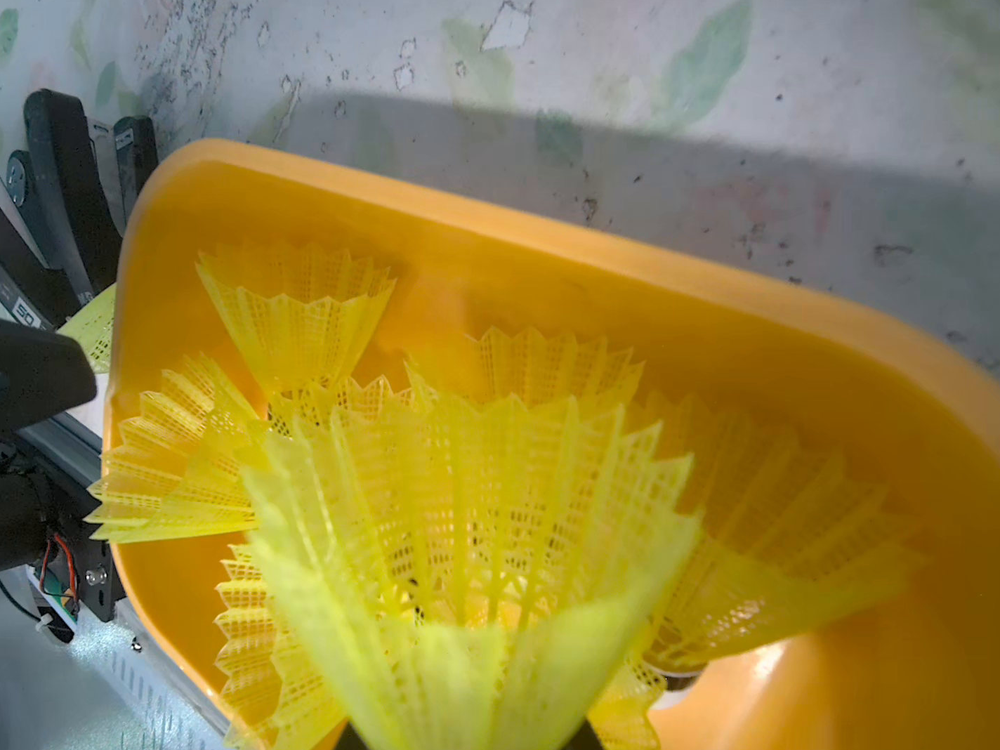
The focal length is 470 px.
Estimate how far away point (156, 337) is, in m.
0.172
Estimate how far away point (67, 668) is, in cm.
37.6
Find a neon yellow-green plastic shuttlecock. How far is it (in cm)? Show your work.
Position in the image: (300, 303)
Edge pixels: (225, 325), (391, 293)
Span in pixels = √((391 - 225)² + (325 - 293)²) = 169 px
Physical span ≈ 5.5 cm
Distance from the camera = focal length · physical span / span in pixels = 470 · 5.5 / 169 = 15.3 cm
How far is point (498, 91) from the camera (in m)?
0.161
